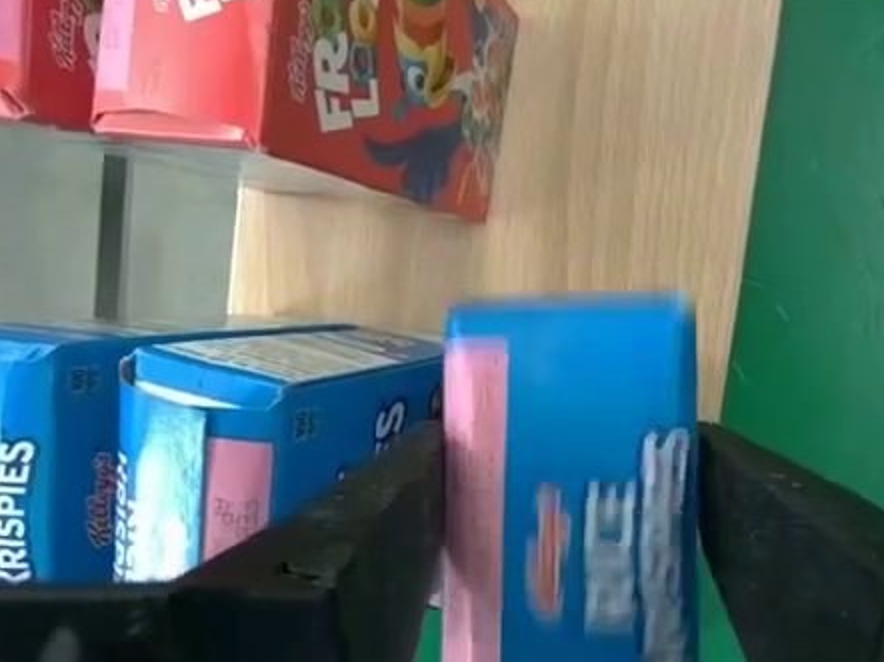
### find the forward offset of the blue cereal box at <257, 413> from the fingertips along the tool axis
0.006 m

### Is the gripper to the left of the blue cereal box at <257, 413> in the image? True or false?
False

